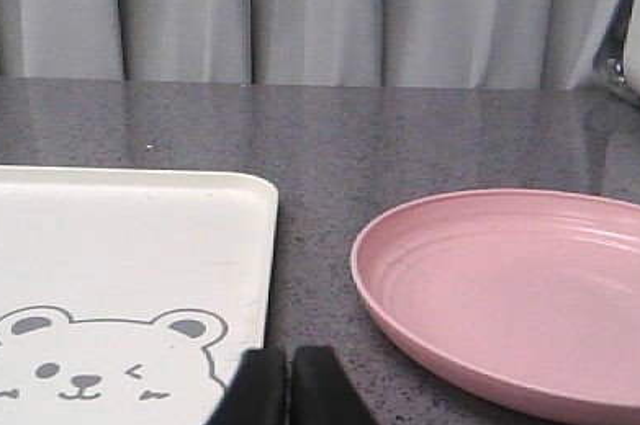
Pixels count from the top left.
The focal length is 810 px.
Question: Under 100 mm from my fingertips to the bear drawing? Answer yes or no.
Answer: no

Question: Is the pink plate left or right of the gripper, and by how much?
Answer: right 138 mm

